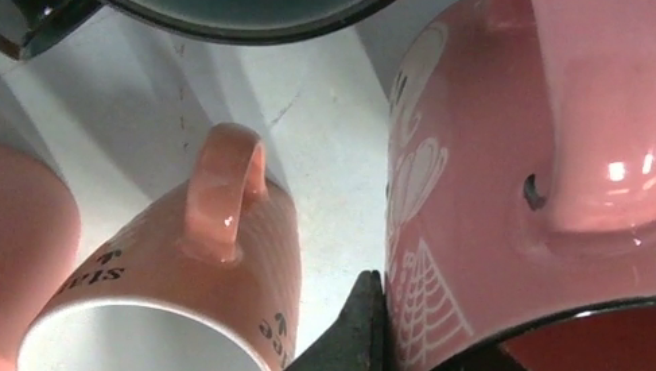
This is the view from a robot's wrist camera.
Estimate the camera's range to point (371, 22). Answer in centimetres.
18.9 cm.
How far do you reckon point (74, 105) is from point (610, 370)? Answer in centimetres.
19.3 cm.
the depth at point (610, 370)? Answer in centimetres.
12.3 cm.
Is the camera closer to point (74, 105) than to point (270, 279)?
No.
